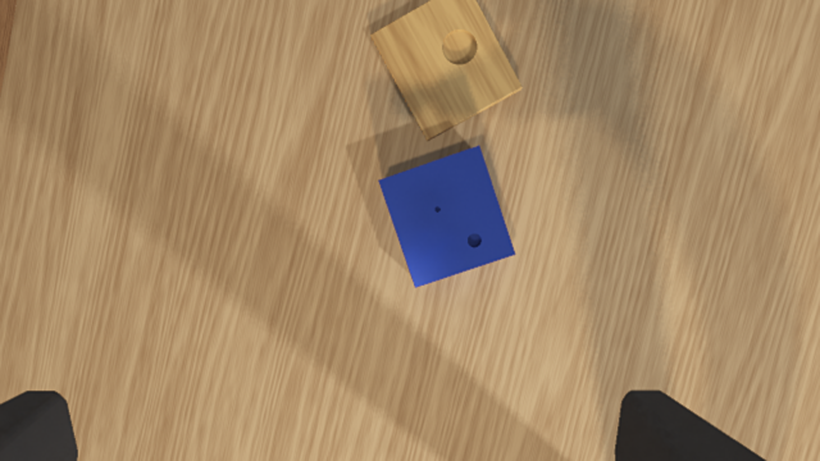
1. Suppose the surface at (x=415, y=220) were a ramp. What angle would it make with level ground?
0°.
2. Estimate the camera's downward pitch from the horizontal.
86°.
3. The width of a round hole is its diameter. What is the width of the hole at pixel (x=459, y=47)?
2.6 cm.
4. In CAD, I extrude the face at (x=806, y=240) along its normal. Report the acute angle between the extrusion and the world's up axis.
0°.
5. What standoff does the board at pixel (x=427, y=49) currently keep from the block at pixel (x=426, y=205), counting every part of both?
1.8 cm.
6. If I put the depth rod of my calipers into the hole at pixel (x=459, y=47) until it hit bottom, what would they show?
0.5 cm.
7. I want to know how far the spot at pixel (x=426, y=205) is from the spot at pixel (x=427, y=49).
11.8 cm.
